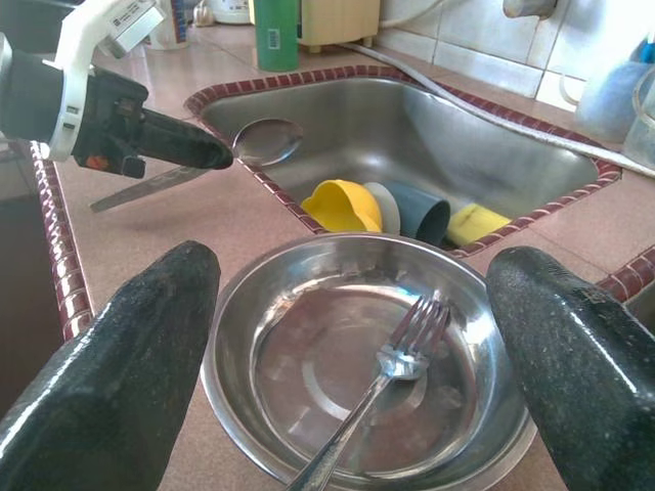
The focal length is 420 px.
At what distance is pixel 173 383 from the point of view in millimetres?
73

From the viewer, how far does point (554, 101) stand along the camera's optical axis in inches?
20.38

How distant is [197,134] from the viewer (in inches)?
11.54

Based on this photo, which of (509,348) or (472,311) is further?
(472,311)

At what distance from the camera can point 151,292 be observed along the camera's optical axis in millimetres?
71

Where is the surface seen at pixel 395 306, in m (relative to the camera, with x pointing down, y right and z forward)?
(0.036, 0.038, 0.228)

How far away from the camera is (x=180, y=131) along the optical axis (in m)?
0.286

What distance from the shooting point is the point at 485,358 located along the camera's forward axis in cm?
19.2

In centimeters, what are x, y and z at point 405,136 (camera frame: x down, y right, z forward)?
(-16.0, 12.1, 63.0)

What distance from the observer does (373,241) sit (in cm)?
23.3

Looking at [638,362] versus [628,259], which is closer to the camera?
[638,362]

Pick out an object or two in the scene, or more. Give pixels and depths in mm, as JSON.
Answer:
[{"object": "fork", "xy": [395, 373], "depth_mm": 195}]

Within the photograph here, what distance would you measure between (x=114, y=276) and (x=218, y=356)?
0.360ft

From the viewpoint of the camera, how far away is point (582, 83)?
0.485 meters

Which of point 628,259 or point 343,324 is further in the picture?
point 628,259

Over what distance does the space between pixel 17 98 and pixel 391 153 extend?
1.683ft

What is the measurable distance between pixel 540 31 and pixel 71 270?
1.858 feet

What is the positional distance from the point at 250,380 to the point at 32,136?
0.192 metres
